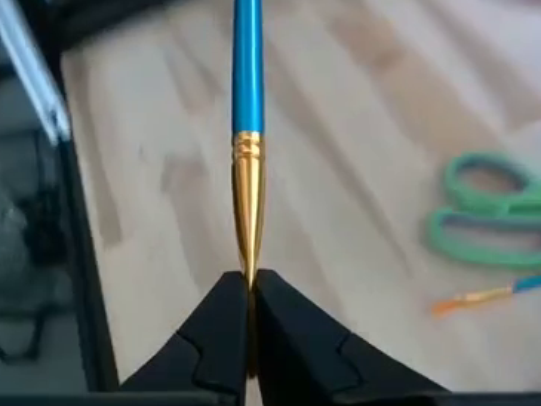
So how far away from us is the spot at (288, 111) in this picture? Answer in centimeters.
Approximately 37.5 cm.
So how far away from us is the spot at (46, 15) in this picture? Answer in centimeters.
Approximately 43.6 cm.
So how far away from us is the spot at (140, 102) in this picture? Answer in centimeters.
Approximately 41.4 cm.
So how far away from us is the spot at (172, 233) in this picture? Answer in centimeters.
Approximately 33.5 cm.
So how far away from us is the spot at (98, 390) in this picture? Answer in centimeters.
Approximately 28.0 cm.
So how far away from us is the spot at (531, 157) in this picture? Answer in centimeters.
Approximately 31.7 cm.
